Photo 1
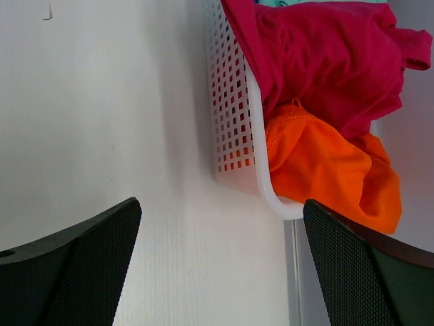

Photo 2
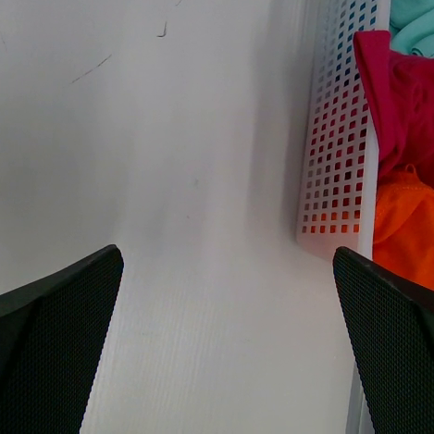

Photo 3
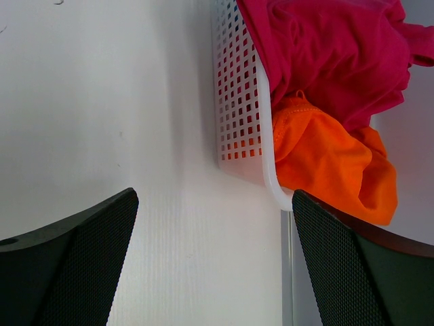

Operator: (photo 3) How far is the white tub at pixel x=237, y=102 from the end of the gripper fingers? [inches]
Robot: 5.4 in
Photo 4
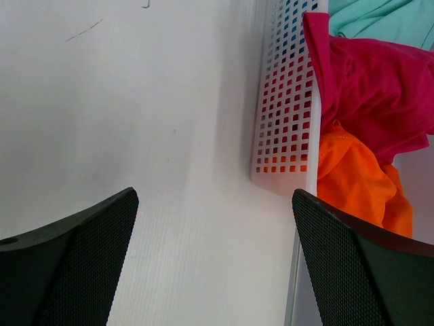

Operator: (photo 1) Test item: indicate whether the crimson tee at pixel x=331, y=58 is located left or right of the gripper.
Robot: Right
